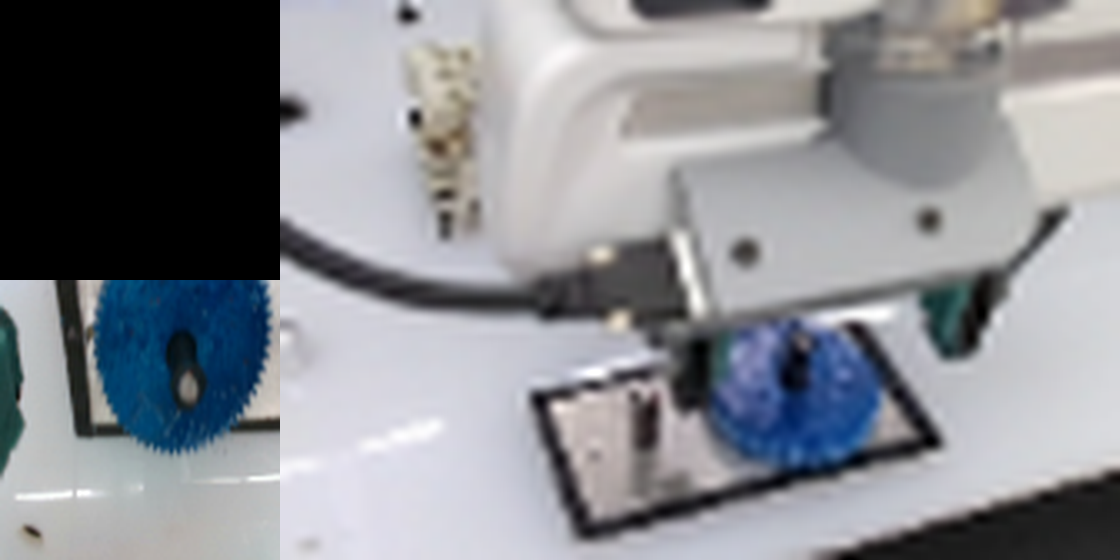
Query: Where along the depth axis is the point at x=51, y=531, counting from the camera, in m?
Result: 0.376 metres
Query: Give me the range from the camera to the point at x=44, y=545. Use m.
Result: 0.376 metres
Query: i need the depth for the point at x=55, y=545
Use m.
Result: 0.379 metres
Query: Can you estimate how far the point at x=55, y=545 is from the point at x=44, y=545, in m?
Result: 0.017 metres
